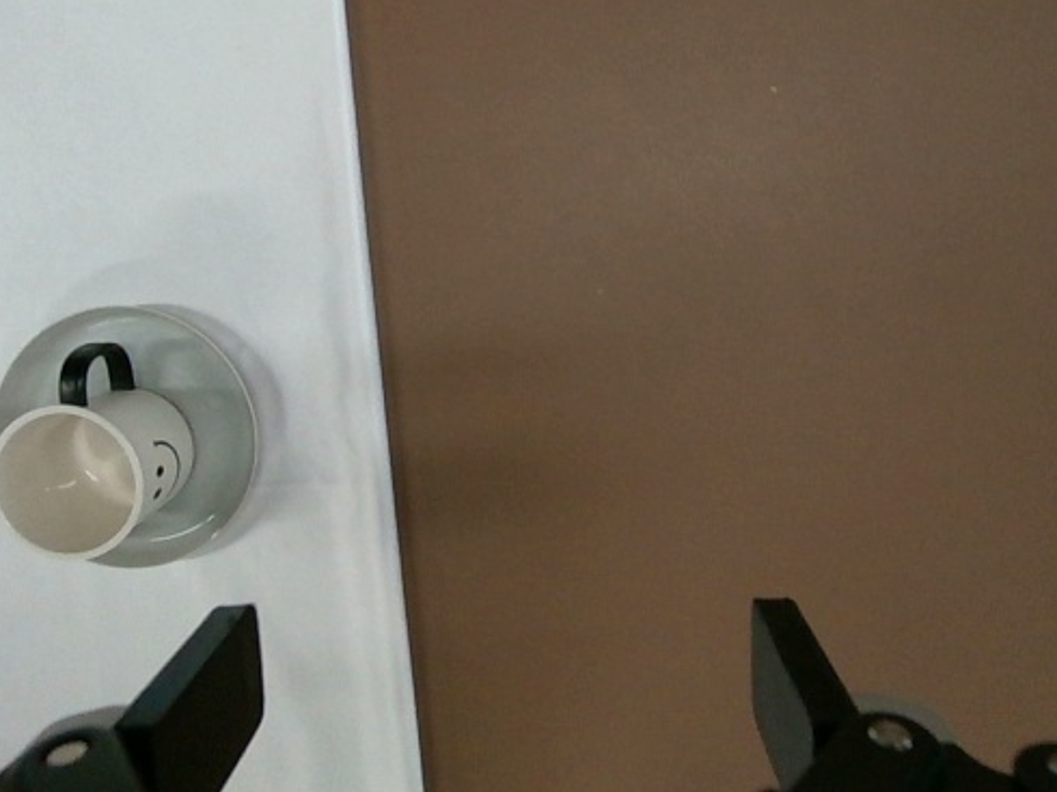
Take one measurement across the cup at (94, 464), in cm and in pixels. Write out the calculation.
Physical size ~ 9.3 cm
Opposite edges: (38, 408), (146, 516)
Apparent size = sqrt((146 - 38)**2 + (516 - 408)**2) = 153 px
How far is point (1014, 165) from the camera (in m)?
0.56
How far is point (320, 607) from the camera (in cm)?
59.5
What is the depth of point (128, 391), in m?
0.56
